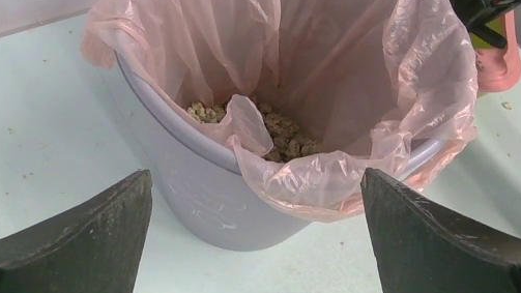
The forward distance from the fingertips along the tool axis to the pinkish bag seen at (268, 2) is 230 mm.
